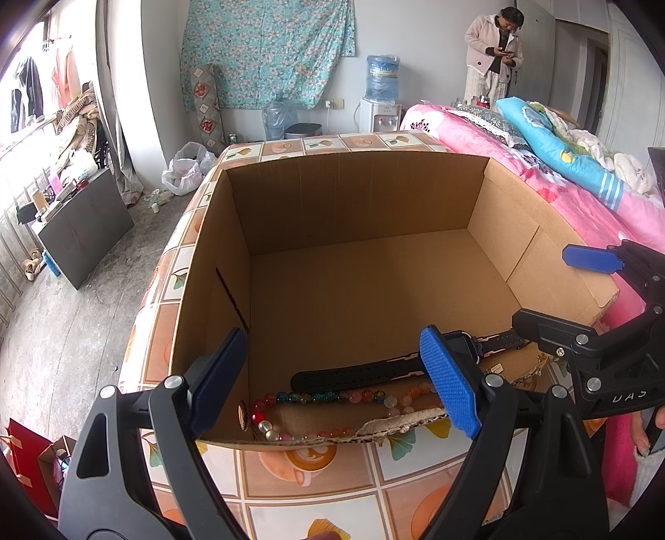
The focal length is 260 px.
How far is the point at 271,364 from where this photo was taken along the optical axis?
0.699ft

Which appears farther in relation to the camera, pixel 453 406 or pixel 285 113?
pixel 285 113

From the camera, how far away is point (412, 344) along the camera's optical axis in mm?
226

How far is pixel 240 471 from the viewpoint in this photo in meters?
0.144

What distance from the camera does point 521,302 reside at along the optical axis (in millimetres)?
246

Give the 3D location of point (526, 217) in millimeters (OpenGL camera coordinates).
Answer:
(217, 56, -223)

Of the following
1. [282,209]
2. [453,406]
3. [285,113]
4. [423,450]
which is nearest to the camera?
[453,406]

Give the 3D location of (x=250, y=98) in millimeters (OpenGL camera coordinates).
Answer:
(-652, 1331, -1619)

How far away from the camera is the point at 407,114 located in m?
0.834

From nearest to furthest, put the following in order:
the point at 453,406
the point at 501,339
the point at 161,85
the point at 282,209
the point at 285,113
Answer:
the point at 453,406 < the point at 501,339 < the point at 282,209 < the point at 161,85 < the point at 285,113

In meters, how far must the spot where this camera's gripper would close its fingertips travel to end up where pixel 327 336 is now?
0.108

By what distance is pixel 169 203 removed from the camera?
136.5 centimetres

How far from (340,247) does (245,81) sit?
197.7cm

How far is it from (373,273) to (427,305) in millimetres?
71

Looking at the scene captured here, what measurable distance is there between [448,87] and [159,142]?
91.78 inches

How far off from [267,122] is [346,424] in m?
2.022

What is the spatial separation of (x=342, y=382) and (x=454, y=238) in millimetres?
248

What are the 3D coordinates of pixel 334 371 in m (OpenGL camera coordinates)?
(0.001, -0.089, -0.205)

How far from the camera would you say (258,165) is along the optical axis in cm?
23.2

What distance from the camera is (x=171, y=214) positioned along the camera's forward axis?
4.176 feet

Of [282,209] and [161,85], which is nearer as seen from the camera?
[282,209]

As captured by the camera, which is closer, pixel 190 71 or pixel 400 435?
pixel 400 435

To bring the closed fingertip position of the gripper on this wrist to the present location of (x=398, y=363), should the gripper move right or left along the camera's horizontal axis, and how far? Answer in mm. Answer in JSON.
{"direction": "right", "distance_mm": 57}

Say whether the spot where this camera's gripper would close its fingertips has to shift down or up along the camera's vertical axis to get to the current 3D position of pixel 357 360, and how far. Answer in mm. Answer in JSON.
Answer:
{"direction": "down", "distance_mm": 48}

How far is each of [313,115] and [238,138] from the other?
0.648 metres

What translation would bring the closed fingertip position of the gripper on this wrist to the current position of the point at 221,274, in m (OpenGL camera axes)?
(-0.085, 0.029, -0.052)

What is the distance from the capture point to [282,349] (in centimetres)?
22.4
